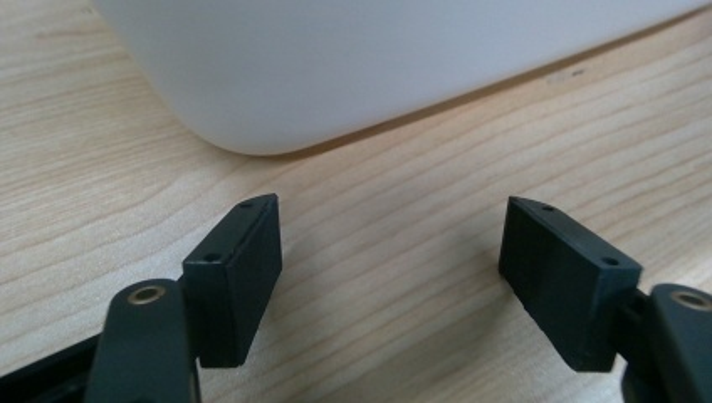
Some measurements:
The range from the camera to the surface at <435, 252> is 10.9 cm.
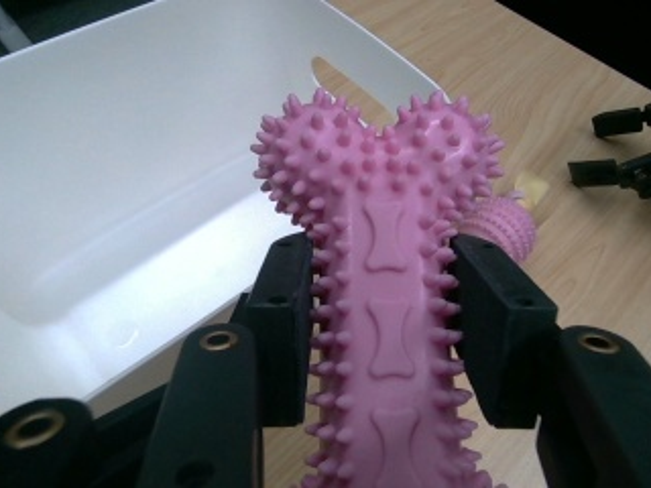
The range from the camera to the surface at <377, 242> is 8.9 cm.
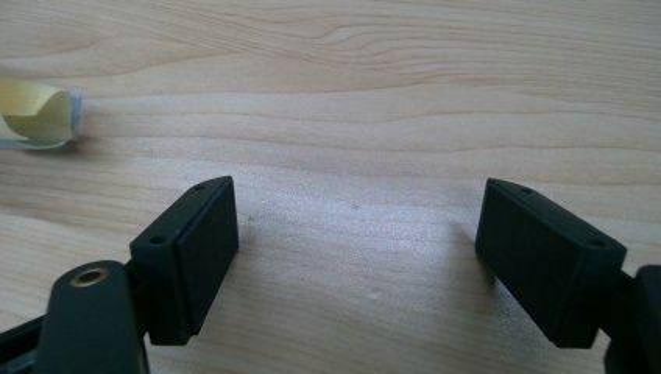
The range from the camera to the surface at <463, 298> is 9.6 cm.
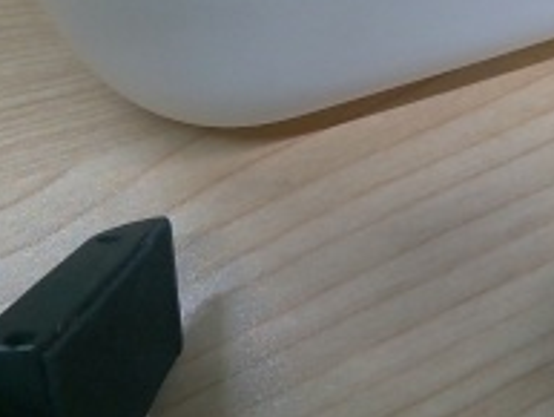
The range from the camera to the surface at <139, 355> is 8.1 cm.
